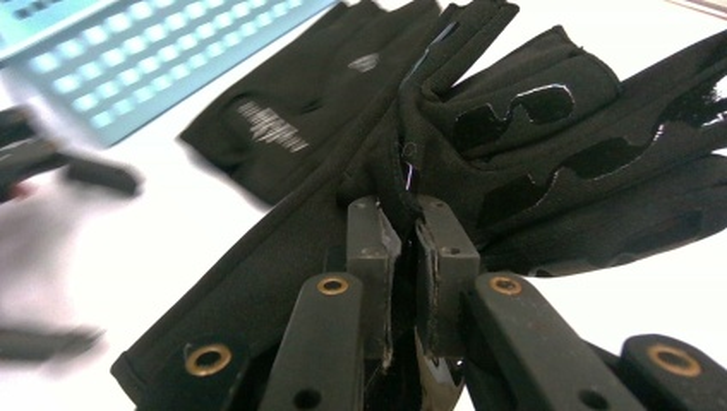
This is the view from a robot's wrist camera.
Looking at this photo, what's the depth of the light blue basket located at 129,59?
23.4cm
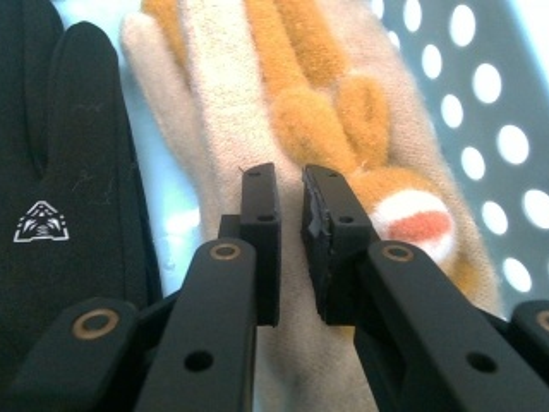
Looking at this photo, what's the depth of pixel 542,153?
7.7cm
